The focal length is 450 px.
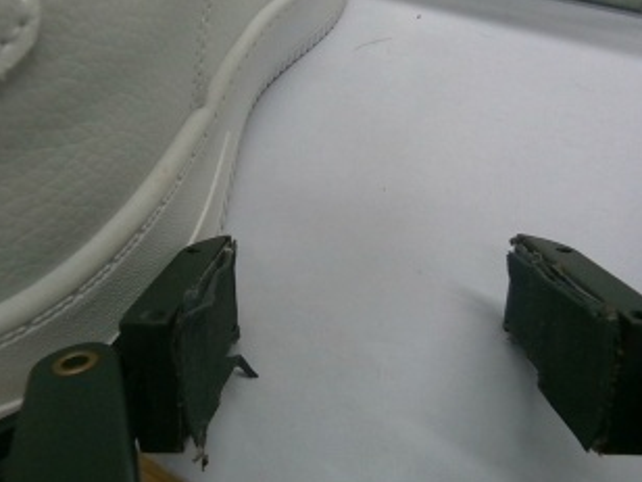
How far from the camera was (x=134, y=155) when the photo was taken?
8.7 cm

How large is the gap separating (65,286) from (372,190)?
3.35 inches

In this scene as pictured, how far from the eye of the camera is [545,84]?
169 millimetres

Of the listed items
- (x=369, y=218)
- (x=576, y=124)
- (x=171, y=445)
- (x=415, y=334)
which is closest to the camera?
(x=171, y=445)

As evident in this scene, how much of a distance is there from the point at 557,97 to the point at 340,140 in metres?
0.08

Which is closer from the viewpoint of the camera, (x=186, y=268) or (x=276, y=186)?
(x=186, y=268)

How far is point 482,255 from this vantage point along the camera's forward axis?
12.0 centimetres

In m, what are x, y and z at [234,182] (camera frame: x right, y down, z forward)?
(-0.026, -0.018, 0.140)

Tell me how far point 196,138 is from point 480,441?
90 millimetres

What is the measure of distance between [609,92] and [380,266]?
0.391ft

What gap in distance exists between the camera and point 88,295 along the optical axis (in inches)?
3.04

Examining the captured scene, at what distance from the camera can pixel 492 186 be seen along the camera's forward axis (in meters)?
0.14

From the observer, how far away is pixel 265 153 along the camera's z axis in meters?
0.15

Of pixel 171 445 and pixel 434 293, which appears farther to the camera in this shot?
pixel 434 293

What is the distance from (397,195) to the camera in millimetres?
135

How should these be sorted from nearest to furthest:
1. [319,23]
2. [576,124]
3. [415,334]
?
1. [415,334]
2. [576,124]
3. [319,23]

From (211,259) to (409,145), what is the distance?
90 mm

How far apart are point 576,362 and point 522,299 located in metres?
0.02

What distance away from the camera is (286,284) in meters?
0.12

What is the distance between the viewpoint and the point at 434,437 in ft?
0.30

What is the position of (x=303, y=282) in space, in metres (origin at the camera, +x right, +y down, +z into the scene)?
(-0.004, 0.011, 0.117)

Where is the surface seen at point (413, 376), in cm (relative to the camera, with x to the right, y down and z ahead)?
(2.1, 3.0, 10.0)

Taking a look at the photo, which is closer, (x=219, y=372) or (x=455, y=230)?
(x=219, y=372)
